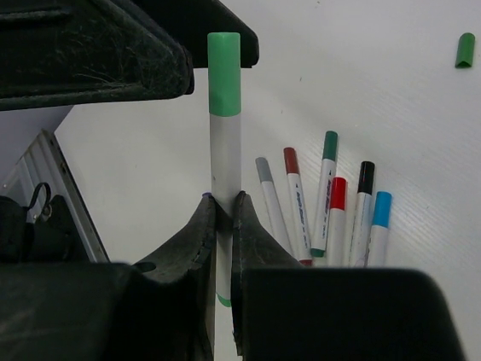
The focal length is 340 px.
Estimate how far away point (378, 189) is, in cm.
29.7
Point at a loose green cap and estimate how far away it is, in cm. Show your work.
Pixel: (466, 49)
Opposite edges: (463, 68), (468, 32)
Apparent size = √((468 − 463)² + (68 − 32)²) = 36 px
Actual size ≈ 3.2 cm
Depth = focal length × actual size / apparent size = 340 × 3.2 / 36 = 30.2 cm
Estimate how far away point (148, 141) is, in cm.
48.8
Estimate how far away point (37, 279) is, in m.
0.03
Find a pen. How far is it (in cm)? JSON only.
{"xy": [226, 157], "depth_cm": 13.2}
